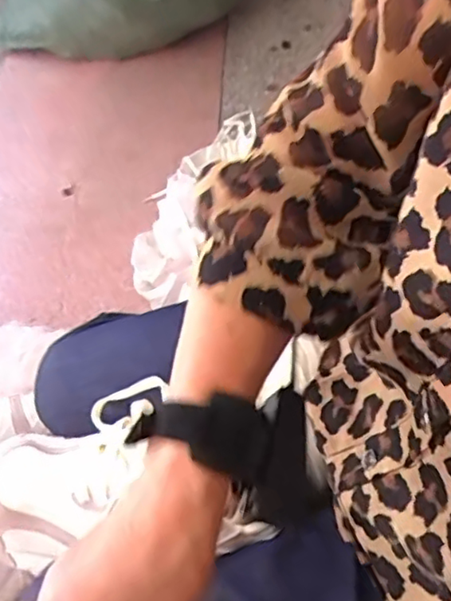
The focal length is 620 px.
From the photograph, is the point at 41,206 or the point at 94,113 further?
the point at 94,113

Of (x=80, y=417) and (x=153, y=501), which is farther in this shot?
(x=80, y=417)

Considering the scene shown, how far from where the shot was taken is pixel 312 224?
30.7 centimetres

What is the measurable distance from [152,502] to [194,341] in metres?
0.077

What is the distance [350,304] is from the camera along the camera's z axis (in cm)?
31.8

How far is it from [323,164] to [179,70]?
1.177 metres

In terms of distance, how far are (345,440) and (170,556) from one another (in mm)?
151

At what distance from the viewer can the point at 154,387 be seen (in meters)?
0.504

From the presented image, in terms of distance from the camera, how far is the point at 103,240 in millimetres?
1138

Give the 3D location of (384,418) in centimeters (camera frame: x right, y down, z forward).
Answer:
(9.3, 6.9, 35.9)

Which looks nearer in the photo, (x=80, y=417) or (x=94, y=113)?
(x=80, y=417)

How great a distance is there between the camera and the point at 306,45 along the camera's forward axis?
4.759 feet

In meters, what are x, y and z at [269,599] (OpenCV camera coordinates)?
(0.028, 0.188, 0.395)

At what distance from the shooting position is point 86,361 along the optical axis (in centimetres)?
53.1

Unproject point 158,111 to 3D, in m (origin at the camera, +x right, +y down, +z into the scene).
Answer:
(-0.143, -0.408, 1.322)

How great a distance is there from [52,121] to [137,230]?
1.104ft

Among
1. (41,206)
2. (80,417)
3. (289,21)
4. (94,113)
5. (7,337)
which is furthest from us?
(289,21)

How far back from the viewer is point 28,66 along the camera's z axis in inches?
56.86

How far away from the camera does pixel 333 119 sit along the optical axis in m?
0.295

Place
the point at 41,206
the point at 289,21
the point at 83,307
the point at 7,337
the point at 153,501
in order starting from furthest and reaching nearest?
the point at 289,21 → the point at 41,206 → the point at 83,307 → the point at 7,337 → the point at 153,501

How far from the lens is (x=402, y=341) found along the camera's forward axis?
280 mm

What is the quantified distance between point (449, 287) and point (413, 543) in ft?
0.497

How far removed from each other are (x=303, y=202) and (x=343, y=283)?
1.79 inches
